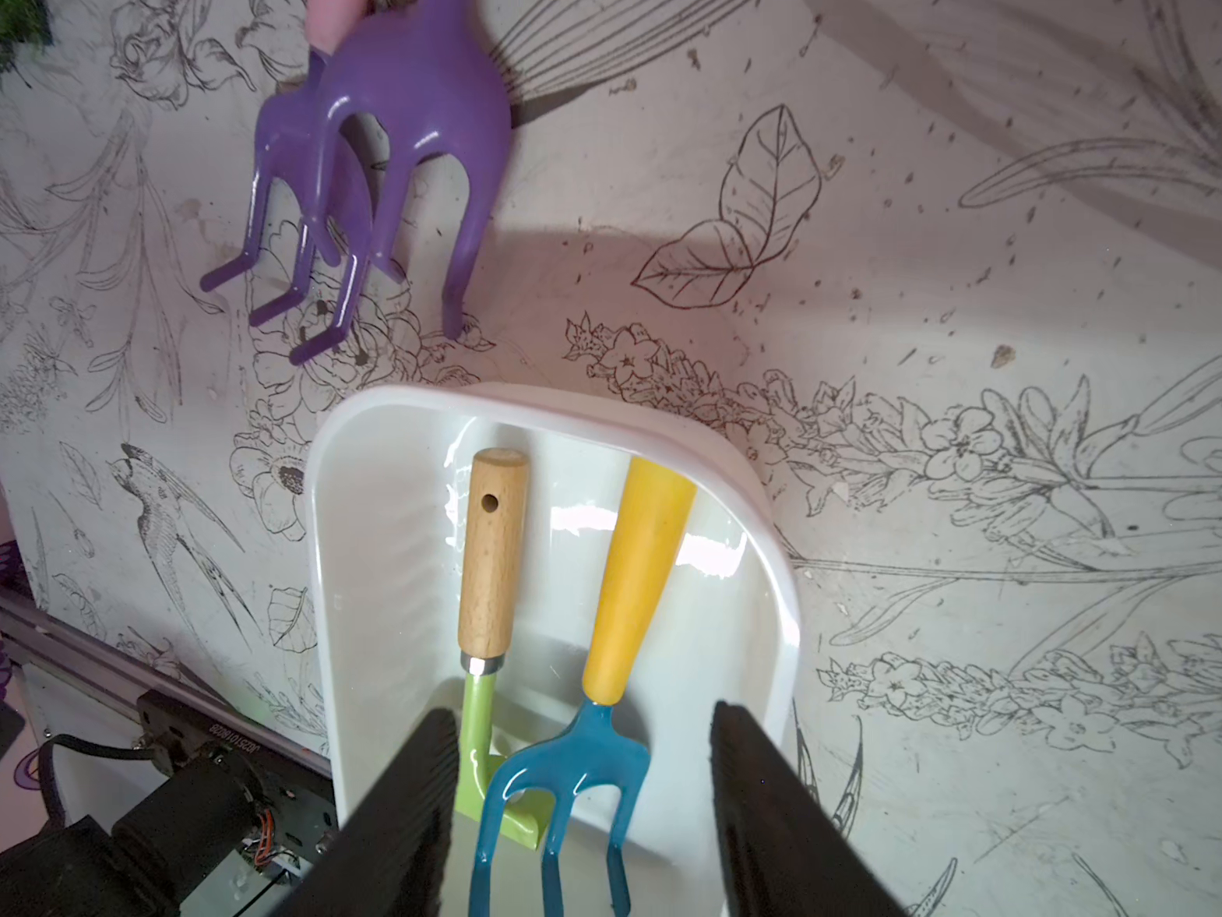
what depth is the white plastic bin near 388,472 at About 20.6 cm from the camera.
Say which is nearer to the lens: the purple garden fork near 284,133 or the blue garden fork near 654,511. That's the blue garden fork.
